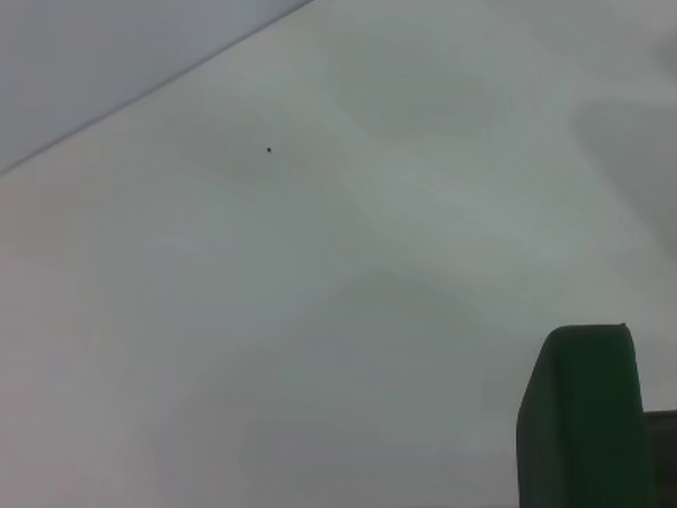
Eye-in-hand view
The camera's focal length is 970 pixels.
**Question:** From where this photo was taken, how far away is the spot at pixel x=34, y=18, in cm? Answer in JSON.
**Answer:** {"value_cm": 38.2}

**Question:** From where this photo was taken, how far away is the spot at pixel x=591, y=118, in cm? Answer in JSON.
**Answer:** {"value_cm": 42.1}

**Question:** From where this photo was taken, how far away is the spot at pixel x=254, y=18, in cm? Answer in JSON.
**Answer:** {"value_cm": 46.2}

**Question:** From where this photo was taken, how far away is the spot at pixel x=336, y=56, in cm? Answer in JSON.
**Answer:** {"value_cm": 45.9}

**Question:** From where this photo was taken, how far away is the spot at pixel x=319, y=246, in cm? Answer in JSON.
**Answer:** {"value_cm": 38.8}

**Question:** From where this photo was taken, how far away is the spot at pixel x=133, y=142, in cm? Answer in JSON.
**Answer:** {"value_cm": 43.1}

